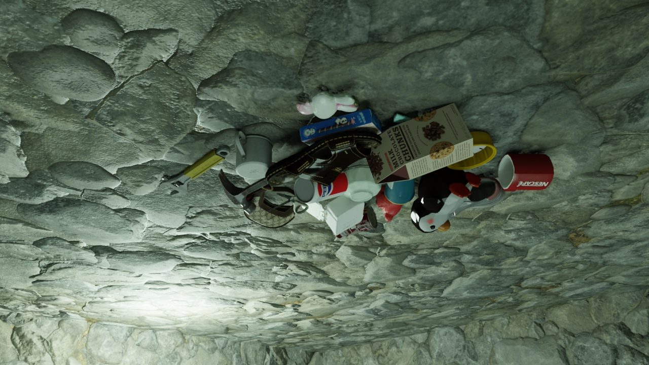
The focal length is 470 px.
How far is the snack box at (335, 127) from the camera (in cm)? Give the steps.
Endpoints: (299, 131), (379, 121)
Actual size: about 16.8 cm
Size in pixels = sqrt((379 - 299)^2 + (131 - 121)^2) = 81 px
Depth = focal length * actual size / size in pixels = 470 * 16.8 / 81 = 97.5 cm
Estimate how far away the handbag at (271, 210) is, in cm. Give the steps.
Endpoints: (243, 212), (296, 212)
Actual size: about 14.2 cm
Size in pixels = 296 - 243 = 53 px
Depth = focal length * actual size / size in pixels = 470 * 14.2 / 53 = 125.9 cm
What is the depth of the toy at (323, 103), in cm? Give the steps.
Endpoints: (299, 111), (353, 97)
Actual size: about 11.0 cm
Size in pixels = sqrt((353 - 299)^2 + (111 - 97)^2) = 56 px
Depth = focal length * actual size / size in pixels = 470 * 11.0 / 56 = 92.3 cm
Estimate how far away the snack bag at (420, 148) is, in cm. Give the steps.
Endpoints: (368, 165), (467, 128)
Actual size: about 21.8 cm
Size in pixels = sqrt((467 - 368)^2 + (165 - 128)^2) = 106 px
Depth = focal length * actual size / size in pixels = 470 * 21.8 / 106 = 96.7 cm
